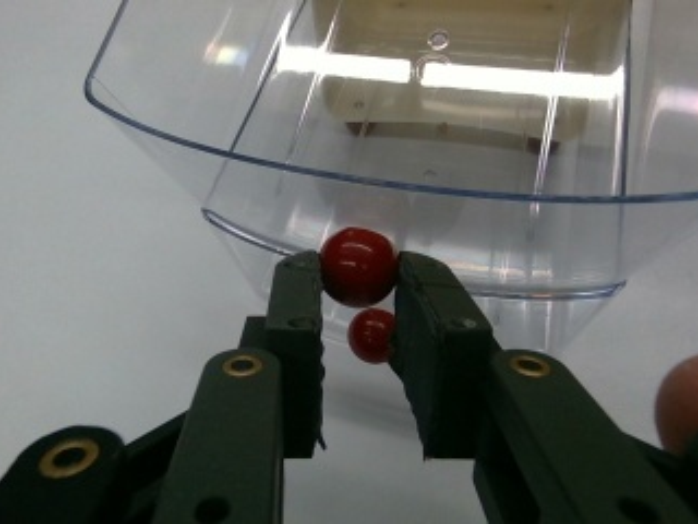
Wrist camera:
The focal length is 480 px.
Locate a small red knob and estimate the distance from the camera (inches). If something is missing from the image, reply "N/A". Answer: (358, 265), 3.8 inches
how far away is the spot at (690, 230) from the camera in this shot
(in inches) Answer: 8.1 inches
